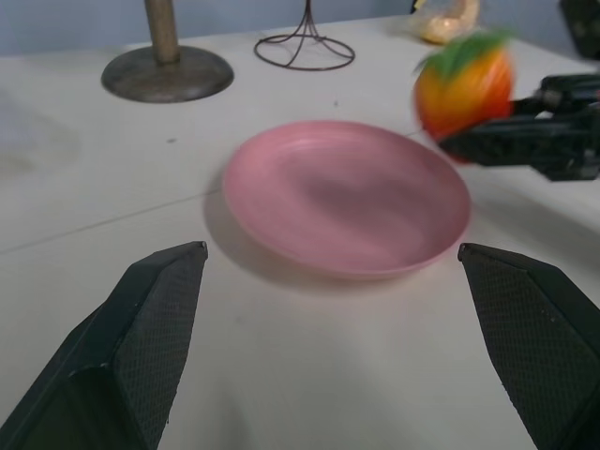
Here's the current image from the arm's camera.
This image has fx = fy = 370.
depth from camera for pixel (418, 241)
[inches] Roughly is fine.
11 in

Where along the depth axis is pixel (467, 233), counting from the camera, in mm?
293 mm

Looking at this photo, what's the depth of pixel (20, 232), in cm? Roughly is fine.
27 cm

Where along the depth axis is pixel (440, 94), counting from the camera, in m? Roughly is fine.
0.21 m

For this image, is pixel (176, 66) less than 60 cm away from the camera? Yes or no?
Yes

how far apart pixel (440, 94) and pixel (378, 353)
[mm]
155 mm

